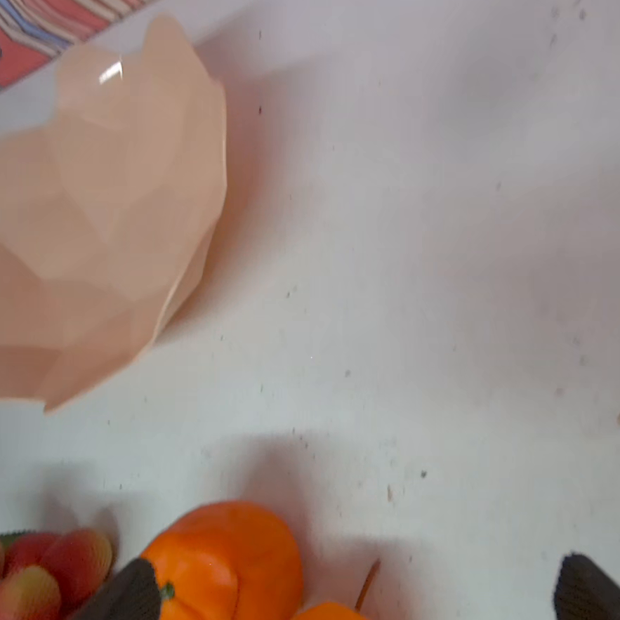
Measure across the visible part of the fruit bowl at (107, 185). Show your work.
Actual size: about 24.4 cm
Edge pixels: (36, 400), (153, 20)
Apparent size = sqrt((153 - 36)^2 + (400 - 20)^2) = 398 px
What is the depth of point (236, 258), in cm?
31.9
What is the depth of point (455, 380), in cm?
23.4
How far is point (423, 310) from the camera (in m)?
0.25
